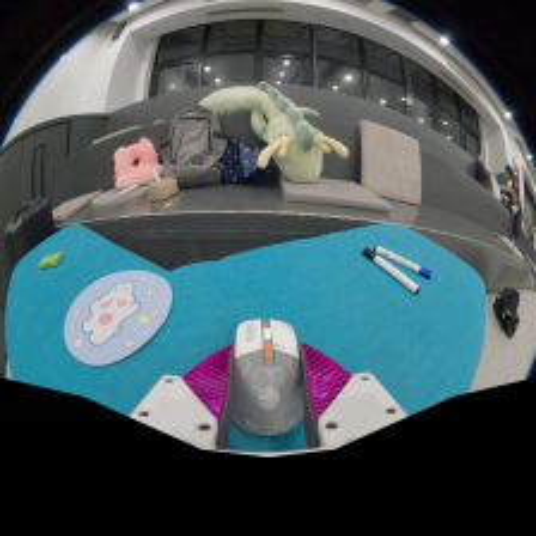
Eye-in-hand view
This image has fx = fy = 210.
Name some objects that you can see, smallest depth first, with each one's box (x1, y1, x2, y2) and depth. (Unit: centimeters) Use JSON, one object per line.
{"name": "round blue mouse pad", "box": [65, 270, 172, 366], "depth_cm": 23.2}
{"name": "whiteboard marker", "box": [364, 249, 419, 294], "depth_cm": 34.4}
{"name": "gray cushion", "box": [91, 187, 146, 211], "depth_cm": 72.7}
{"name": "green dragon plush toy", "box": [199, 81, 349, 182], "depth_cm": 73.2}
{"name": "tan pouch", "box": [146, 177, 179, 201], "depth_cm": 74.5}
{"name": "gray cushion", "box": [280, 177, 392, 211], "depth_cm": 76.4}
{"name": "gray backpack", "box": [160, 105, 227, 187], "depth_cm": 85.1}
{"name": "dark blue patterned bag", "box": [220, 141, 280, 184], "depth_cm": 90.8}
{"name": "pink plush pillow", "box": [115, 136, 163, 189], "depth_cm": 92.5}
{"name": "gray cushion", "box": [359, 120, 421, 203], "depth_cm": 96.2}

